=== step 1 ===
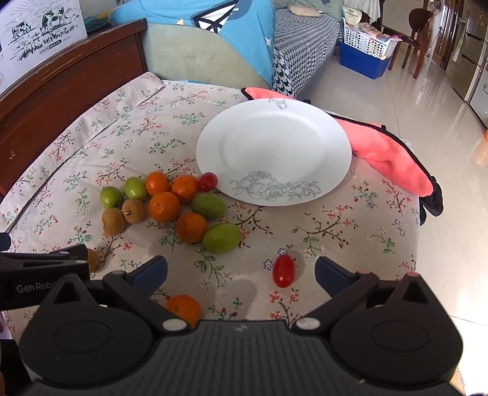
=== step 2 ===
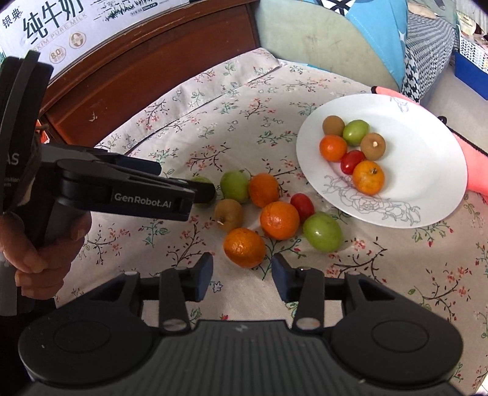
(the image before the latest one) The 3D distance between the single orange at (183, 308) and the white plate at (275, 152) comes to 222 mm.
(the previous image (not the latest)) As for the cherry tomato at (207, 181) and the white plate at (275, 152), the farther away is the white plate.
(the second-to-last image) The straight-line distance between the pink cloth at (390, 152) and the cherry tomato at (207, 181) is 251 mm.
